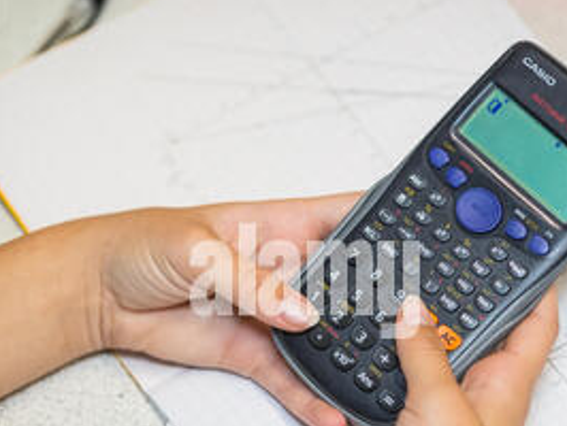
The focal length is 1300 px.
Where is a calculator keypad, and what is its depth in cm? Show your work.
Pixel: (442, 273)
Edge pixels: (322, 386), (497, 188)
Span in the image = √((497 − 322)² + (386 − 188)²) = 264 px
True span ≈ 10.5 cm
Distance = focal length × true span / span in the image = 1300 × 10.5 / 264 = 51.7 cm
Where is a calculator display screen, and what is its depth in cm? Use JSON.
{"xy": [531, 156], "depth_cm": 51.5}
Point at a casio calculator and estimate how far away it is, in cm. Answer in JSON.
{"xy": [465, 231], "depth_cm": 51.7}
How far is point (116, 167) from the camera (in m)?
0.58
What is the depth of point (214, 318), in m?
0.54
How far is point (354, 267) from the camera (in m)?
0.52
